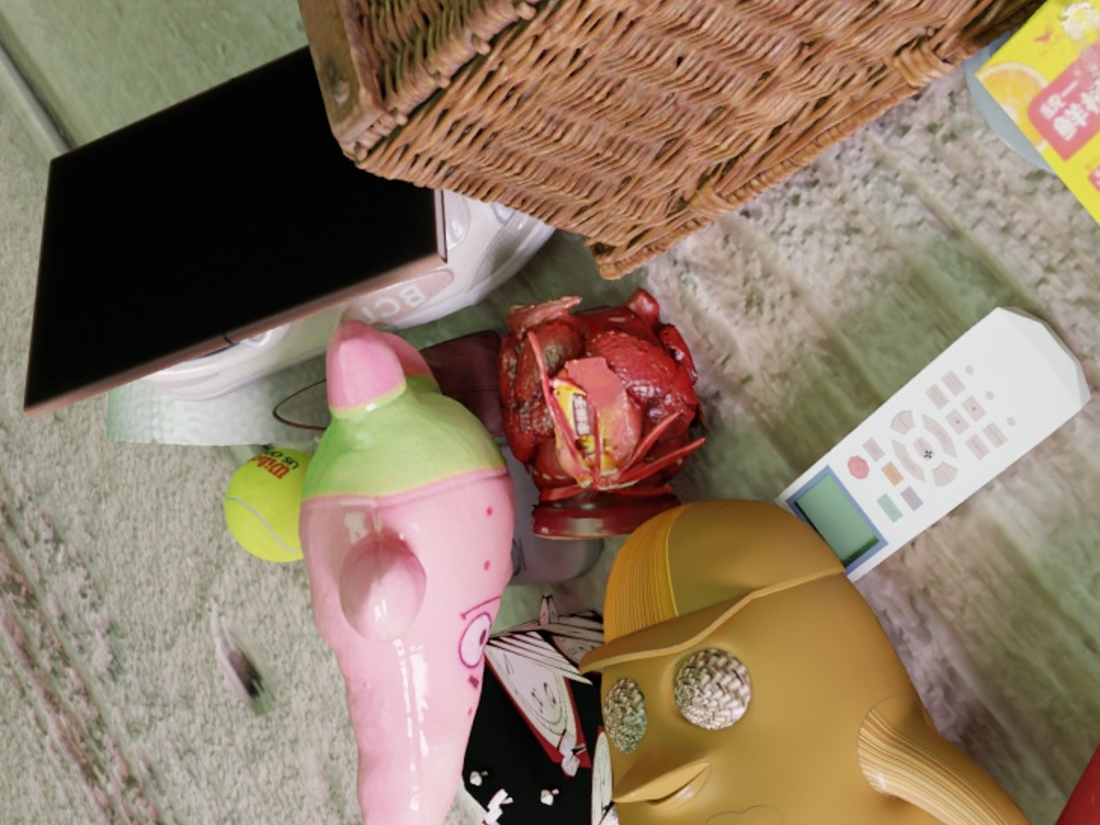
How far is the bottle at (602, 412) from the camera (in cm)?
62.8
